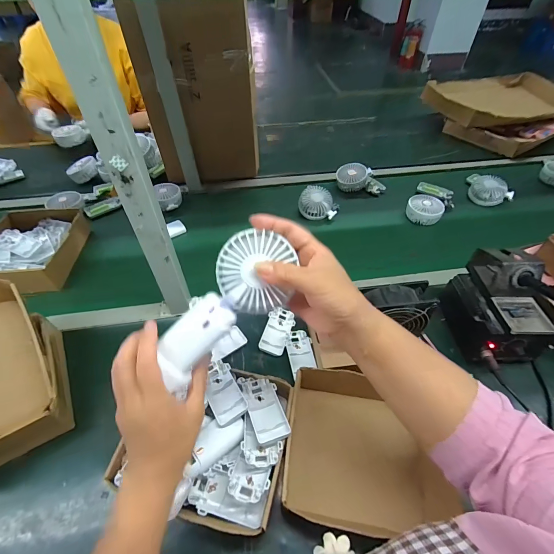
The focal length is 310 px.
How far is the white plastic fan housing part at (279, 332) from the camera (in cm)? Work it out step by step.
Opposite edges: (284, 309), (269, 354)
Physical span ≈ 9.0 cm
Span in pixels = √((284 − 269)² + (354 − 309)²) = 47 px
Depth = focal length × physical span / span in pixels = 310 × 9.0 / 47 = 59.4 cm
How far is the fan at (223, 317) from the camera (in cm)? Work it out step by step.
Opposite edges: (280, 235), (171, 393)
Physical span ≈ 19.3 cm
Span in pixels = √((280 − 171)² + (393 − 235)²) = 192 px
Depth = focal length × physical span / span in pixels = 310 × 19.3 / 192 = 31.2 cm
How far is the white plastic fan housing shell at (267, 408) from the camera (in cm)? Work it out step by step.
Opposite edges: (249, 377), (272, 444)
Physical span ≈ 10.1 cm
Span in pixels = √((272 − 249)² + (444 − 377)²) = 71 px
Depth = focal length × physical span / span in pixels = 310 × 10.1 / 71 = 44.1 cm
